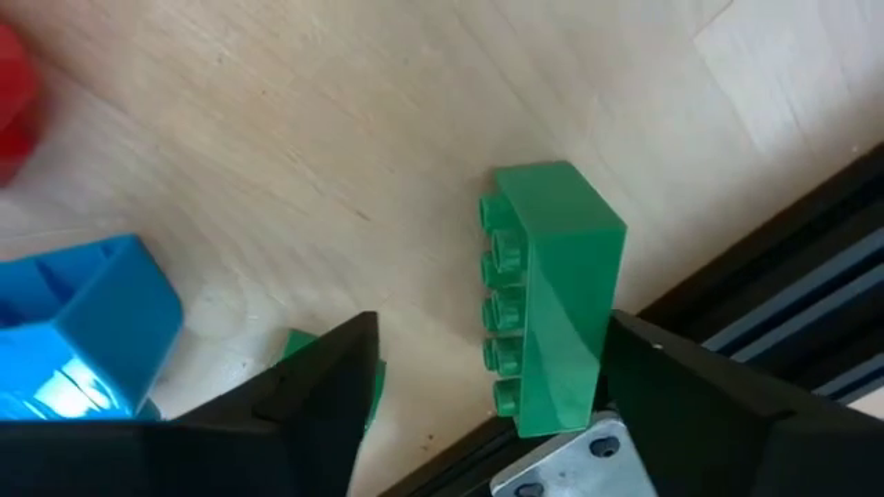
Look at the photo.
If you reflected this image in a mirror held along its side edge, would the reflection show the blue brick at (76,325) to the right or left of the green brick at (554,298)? right
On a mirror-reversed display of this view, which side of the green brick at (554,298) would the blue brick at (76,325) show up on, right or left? right
